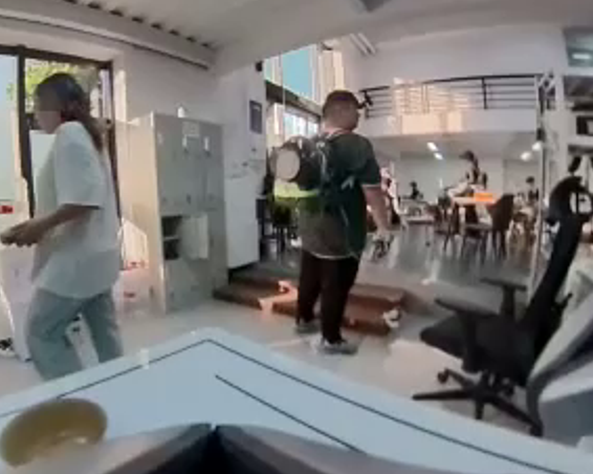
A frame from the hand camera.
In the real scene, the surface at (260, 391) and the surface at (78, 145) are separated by 1.05 m, point to point.
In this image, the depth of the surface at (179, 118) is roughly 2.75 m.
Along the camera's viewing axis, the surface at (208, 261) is 3.18 m out.
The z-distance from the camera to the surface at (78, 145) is 0.94 m.
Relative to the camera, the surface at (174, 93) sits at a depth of 3.20 m.
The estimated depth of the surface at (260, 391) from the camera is 0.41 m.
